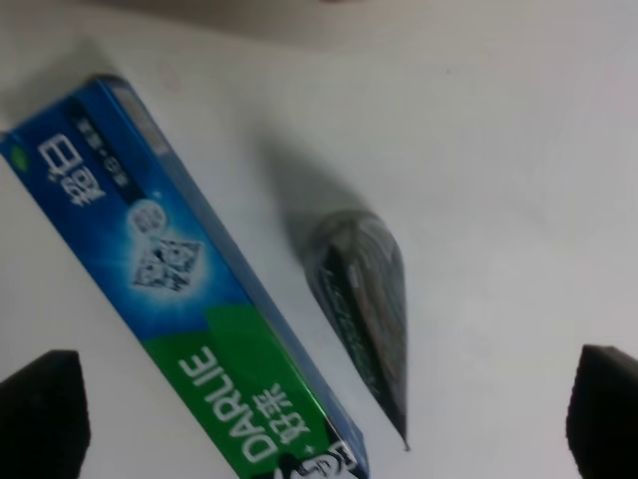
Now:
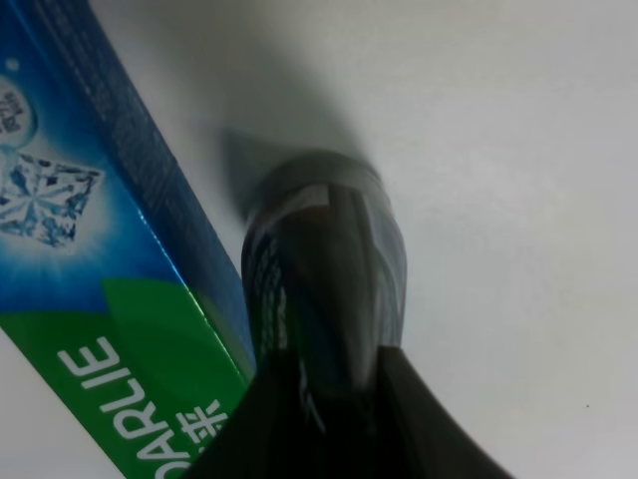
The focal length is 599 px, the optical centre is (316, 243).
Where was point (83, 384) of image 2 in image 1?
[194, 382]
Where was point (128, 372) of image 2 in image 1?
[221, 370]
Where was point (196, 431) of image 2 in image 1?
[267, 409]
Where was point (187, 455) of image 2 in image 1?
[263, 429]
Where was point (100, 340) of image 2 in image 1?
[203, 349]
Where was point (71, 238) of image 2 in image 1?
[187, 284]
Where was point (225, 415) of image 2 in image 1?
[284, 393]
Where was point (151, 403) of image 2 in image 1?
[236, 391]
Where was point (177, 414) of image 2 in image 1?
[253, 396]
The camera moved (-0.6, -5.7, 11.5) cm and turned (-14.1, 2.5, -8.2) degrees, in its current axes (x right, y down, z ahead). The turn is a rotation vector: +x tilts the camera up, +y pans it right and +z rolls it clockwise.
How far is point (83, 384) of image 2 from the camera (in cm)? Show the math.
Match in image 1: (194, 382)
Lens distortion: small
Without the rotation = (194, 382) rotated by (14.1, -2.5, 8.2) degrees = (162, 213)
Disparity in y = 213 - 384 = -171 px
Pixels from centre = 213 - 243 = -30 px
Depth = (focal length * move down - pixels from centre * move ahead) / disparity = (599 * (-5.7) - (-30) * 11.5) / (-171) = (-3414.3 - (-345)) / (-171) = -3069.3 / (-171) = 17.9 cm
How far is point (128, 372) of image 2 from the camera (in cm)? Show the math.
Match in image 1: (221, 370)
Lens distortion: small
Without the rotation = (221, 370) rotated by (14.1, -2.5, 8.2) degrees = (189, 205)
Disparity in y = 205 - 372 = -167 px
Pixels from centre = 205 - 243 = -38 px
Depth = (focal length * move down - pixels from centre * move ahead) / disparity = (599 * (-5.7) - (-38) * 11.5) / (-167) = (-3414.3 - (-437)) / (-167) = -2977.3 / (-167) = 17.8 cm
